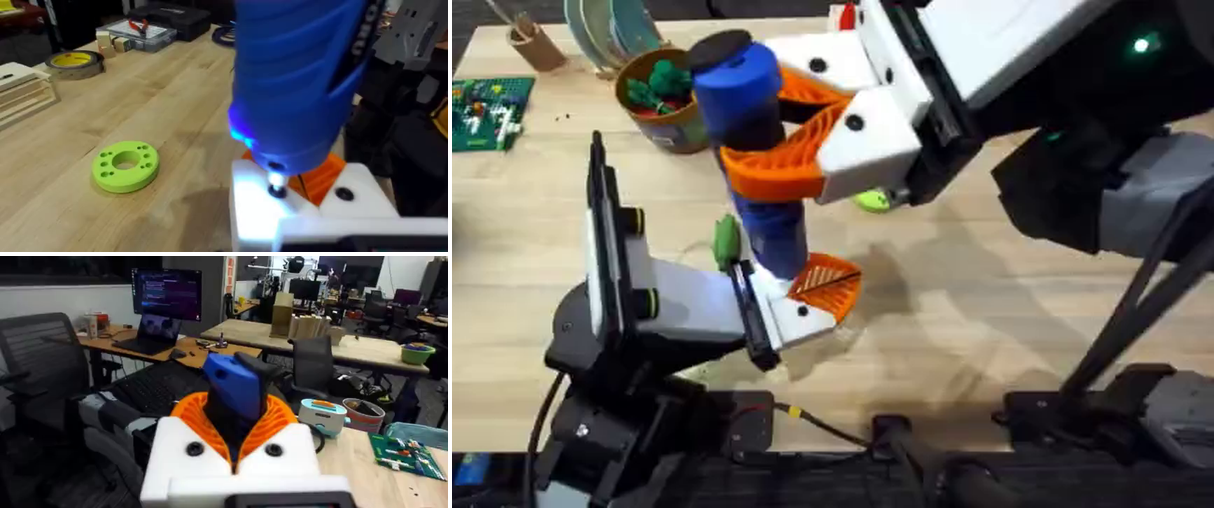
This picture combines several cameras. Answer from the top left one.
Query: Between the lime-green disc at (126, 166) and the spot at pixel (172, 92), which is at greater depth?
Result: The spot at pixel (172, 92)
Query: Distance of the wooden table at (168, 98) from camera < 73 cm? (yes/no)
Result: Yes
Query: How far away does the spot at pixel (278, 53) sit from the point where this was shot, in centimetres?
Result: Approx. 9.0 cm
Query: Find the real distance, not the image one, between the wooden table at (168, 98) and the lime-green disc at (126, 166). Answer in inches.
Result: Approx. 7.9 in
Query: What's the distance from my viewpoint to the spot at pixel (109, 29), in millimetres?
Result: Approx. 728 mm
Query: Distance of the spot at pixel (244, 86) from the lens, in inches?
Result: Approx. 4.1 in
